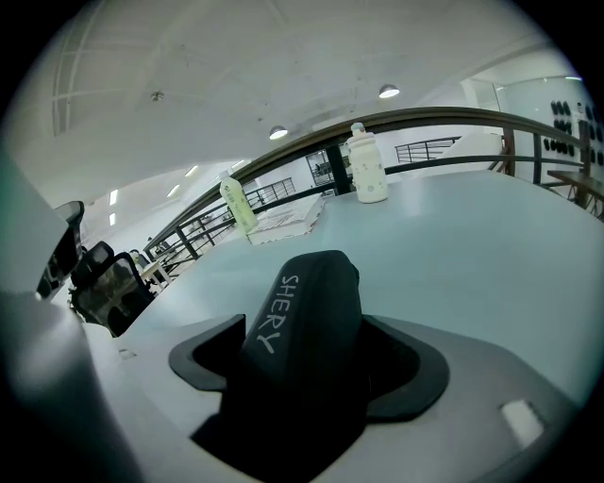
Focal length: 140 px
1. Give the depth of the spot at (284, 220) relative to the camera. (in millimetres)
about 354 mm
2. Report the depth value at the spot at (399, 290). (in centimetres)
about 12.6 cm
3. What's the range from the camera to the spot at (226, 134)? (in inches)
about 127.0 in
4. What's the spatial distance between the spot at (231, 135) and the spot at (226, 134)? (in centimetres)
about 20.9 cm
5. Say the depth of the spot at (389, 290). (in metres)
about 0.132 m
